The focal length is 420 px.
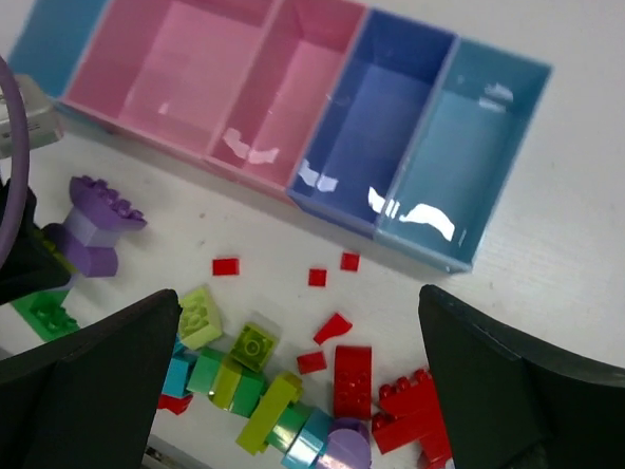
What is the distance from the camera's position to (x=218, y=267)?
39.0 cm

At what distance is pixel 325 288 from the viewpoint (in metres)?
0.38

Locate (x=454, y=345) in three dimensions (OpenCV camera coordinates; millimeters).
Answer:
(38, 30, 112)

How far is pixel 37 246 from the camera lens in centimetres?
30.2

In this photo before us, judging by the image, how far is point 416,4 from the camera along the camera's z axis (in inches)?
15.96

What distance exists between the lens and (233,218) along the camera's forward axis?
0.40 m

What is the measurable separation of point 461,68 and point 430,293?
28.2 centimetres

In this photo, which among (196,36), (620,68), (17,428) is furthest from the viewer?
(196,36)

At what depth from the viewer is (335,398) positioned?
349mm

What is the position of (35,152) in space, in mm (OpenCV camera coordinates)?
(-299, -88, 448)

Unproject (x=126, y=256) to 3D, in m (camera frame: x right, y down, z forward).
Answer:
(-0.186, 0.022, 0.416)

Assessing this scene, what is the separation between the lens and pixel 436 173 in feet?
1.24

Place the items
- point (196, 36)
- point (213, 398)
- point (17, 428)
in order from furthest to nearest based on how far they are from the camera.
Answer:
point (196, 36), point (213, 398), point (17, 428)

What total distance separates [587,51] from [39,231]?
503mm

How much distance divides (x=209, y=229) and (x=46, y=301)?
15.5 centimetres

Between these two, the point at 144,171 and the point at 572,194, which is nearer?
the point at 572,194

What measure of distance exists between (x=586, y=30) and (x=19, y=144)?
0.45 metres

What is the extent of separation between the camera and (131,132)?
36.1 centimetres

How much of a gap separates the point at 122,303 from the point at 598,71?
49.3 cm

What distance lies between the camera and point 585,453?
60 millimetres

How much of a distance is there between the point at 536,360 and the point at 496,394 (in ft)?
0.04

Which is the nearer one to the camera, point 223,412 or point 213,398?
point 213,398

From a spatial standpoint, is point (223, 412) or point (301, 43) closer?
point (223, 412)
